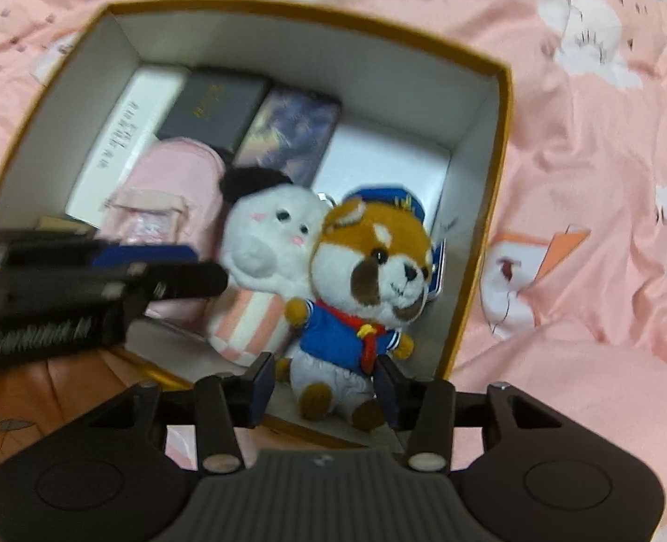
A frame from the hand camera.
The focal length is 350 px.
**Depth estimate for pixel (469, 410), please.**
Approximately 82 millimetres

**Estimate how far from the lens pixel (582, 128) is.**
Approximately 200 millimetres

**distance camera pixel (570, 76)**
Approximately 196 millimetres

